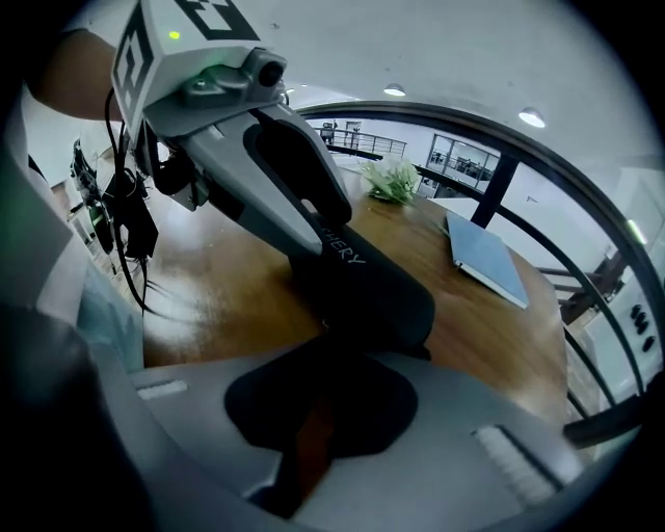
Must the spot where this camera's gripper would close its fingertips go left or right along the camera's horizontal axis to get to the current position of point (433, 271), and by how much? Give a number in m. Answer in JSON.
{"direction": "right", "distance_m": 0.138}

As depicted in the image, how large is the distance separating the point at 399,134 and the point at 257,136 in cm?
683.2

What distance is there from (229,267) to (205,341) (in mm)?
84

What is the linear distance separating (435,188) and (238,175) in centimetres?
605.7

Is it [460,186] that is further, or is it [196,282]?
[460,186]

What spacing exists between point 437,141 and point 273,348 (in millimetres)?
6793

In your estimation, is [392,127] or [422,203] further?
[392,127]

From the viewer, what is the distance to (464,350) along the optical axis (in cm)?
10.6

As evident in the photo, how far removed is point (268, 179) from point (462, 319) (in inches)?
8.10

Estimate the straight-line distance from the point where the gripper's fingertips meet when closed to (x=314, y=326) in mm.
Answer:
14

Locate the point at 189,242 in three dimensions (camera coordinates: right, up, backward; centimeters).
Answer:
(-20.6, 2.8, -18.4)

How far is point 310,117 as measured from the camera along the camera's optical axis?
735mm

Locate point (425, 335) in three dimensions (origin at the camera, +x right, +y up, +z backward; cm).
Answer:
(6.1, -4.7, -8.7)

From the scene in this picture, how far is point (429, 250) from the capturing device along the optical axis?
0.687 ft

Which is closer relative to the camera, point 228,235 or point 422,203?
point 228,235

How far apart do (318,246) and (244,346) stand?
94 mm

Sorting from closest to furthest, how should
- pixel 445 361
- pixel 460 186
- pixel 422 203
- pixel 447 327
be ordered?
1. pixel 445 361
2. pixel 447 327
3. pixel 422 203
4. pixel 460 186

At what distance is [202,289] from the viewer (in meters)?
0.134

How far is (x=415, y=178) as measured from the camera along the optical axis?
31.7 centimetres

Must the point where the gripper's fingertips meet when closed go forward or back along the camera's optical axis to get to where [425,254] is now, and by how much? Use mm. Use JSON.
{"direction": "forward", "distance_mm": 96}

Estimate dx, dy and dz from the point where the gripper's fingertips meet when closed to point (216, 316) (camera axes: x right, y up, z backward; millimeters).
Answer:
(-93, 5, -10)

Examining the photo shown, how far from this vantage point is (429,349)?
4.32 inches

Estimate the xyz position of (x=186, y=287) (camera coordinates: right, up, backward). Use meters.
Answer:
(-0.154, -0.027, -0.132)

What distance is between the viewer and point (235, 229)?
8.41 inches

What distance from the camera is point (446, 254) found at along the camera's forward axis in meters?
0.207

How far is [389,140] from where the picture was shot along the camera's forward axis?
4.564 meters

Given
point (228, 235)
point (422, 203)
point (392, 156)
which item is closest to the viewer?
point (228, 235)
